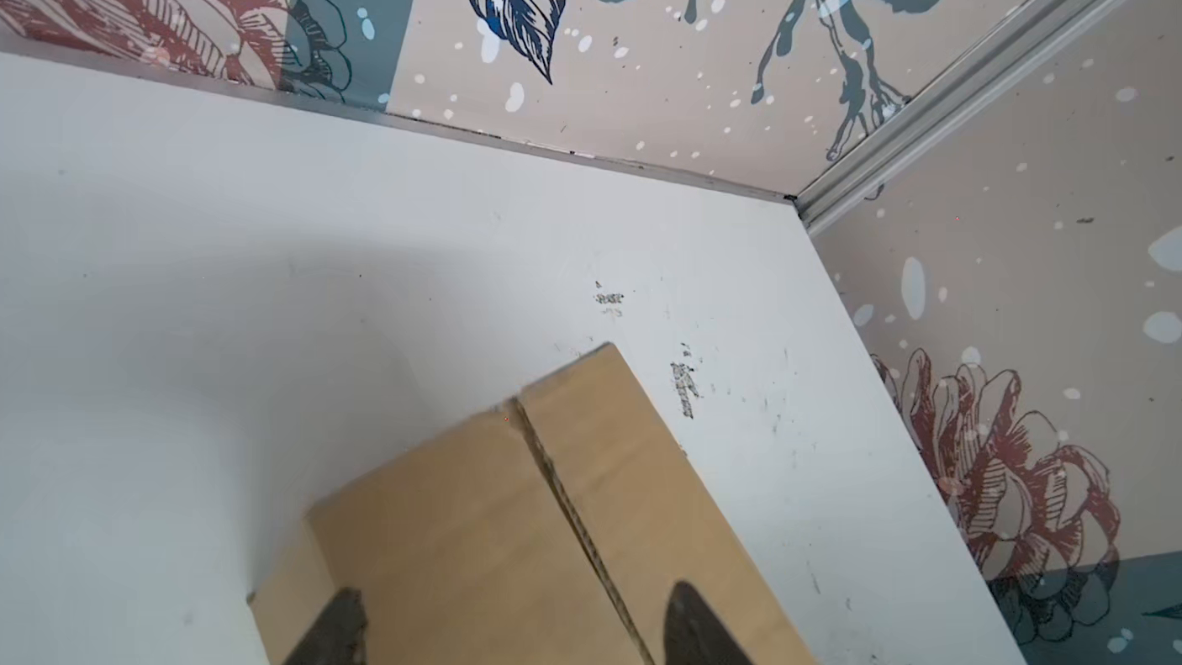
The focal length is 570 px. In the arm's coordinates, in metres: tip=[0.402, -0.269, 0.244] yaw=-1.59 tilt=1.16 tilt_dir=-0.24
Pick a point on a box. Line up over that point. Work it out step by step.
Box: pixel (551, 505)
Going straight down, the gripper lands at: (393, 655)
Gap right in the image: about 0.046 m
Gap up in the image: about 0.039 m
Image right, in the arm's axes = (cos(yaw), sin(yaw)) = (cos(-1.59), sin(-1.59)) = (-0.019, -1.000)
Image up, in the arm's axes = (-sin(yaw), cos(yaw)) = (1.000, -0.019)
Move = gap right * image right + gap up * image up = 0.046 * (-0.019, -1.000) + 0.039 * (1.000, -0.019) = (0.038, -0.047) m
Goal = tip + move = (0.402, -0.269) + (0.038, -0.047) = (0.440, -0.316) m
Distance to move = sqrt(0.038^2 + (-0.047)^2) = 0.060 m
Lined up before the move (within 0.02 m)? 0.060 >= 0.02, so no
